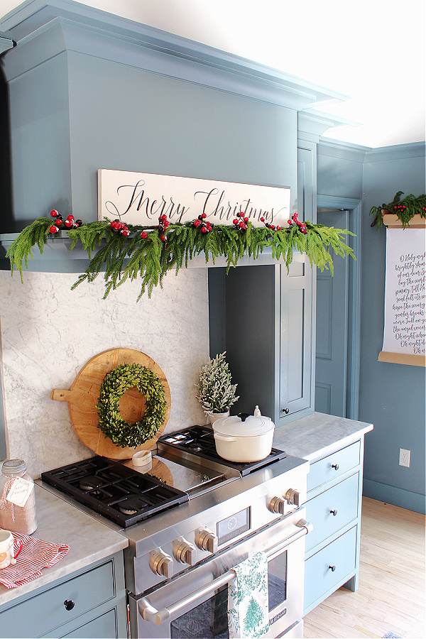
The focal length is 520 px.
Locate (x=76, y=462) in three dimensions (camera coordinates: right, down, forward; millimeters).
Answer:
(-552, 578, 2107)

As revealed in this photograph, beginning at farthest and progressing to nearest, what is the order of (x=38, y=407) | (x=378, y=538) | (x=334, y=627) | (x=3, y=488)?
(x=378, y=538) → (x=334, y=627) → (x=38, y=407) → (x=3, y=488)

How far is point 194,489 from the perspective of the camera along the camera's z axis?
6.34ft

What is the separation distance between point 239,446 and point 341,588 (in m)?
1.37

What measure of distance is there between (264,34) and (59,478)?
1.77m

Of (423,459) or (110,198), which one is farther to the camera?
(423,459)

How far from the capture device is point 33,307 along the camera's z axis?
1947 mm

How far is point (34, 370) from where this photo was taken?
196cm

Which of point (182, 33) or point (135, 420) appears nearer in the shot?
point (182, 33)

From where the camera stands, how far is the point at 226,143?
2045 millimetres

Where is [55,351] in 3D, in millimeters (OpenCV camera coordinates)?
(-612, 125, 2021)

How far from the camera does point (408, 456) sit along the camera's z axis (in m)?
3.61

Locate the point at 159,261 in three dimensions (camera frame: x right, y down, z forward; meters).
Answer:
(-0.17, -0.18, 1.62)

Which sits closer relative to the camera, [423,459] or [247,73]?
[247,73]

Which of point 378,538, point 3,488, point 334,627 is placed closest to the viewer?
point 3,488

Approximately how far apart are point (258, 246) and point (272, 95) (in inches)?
28.0

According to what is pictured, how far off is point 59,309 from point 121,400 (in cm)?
46

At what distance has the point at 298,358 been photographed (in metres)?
2.72

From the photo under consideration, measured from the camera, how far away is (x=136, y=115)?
5.75ft

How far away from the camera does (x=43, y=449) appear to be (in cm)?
201

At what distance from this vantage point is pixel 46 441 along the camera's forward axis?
6.61ft

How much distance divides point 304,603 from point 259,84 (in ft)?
7.52

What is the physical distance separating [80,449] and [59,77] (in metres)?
1.38
